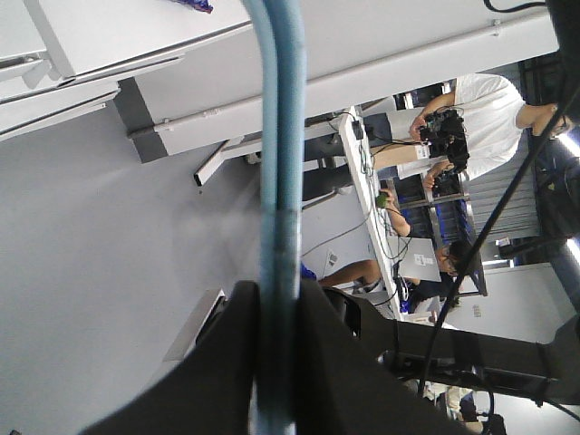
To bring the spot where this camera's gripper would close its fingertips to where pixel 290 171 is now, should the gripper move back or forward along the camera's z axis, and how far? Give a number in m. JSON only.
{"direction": "back", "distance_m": 0.020}

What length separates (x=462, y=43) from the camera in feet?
4.16

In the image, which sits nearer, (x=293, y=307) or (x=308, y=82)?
(x=293, y=307)

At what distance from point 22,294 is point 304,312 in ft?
4.06

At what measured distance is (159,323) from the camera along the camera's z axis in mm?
1620

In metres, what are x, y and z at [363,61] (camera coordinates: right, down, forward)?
(0.260, -0.414, 1.354)

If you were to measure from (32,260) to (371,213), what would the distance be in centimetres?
133.0

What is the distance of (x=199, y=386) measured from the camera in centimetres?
7.0

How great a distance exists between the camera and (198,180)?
204.6cm

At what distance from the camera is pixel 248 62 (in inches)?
55.87

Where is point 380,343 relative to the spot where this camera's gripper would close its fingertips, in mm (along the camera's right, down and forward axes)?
(101, 114, 325)

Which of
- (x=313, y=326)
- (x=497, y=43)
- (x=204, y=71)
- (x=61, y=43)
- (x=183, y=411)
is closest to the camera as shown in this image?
(x=183, y=411)

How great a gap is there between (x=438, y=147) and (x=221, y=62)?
1236 millimetres

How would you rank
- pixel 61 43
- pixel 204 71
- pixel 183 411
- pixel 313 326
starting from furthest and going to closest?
pixel 204 71
pixel 61 43
pixel 313 326
pixel 183 411

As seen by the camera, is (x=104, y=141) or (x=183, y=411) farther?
(x=104, y=141)

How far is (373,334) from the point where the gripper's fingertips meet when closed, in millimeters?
364

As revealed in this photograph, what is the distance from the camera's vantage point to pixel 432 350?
0.44m

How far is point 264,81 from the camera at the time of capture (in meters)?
0.10

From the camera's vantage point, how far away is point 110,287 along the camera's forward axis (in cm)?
142.4

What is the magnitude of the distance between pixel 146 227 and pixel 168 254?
0.15 metres

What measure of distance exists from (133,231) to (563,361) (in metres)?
1.39

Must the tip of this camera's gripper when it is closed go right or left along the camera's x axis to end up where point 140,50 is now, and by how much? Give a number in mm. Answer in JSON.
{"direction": "left", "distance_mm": 167}

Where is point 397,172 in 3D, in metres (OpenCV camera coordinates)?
(0.637, -0.138, 2.386)

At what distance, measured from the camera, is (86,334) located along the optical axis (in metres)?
1.30

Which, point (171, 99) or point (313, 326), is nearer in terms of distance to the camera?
point (313, 326)

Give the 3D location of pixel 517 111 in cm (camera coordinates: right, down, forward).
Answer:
(102.7, -37.6, 193.7)

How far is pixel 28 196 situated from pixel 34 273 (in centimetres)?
20.3
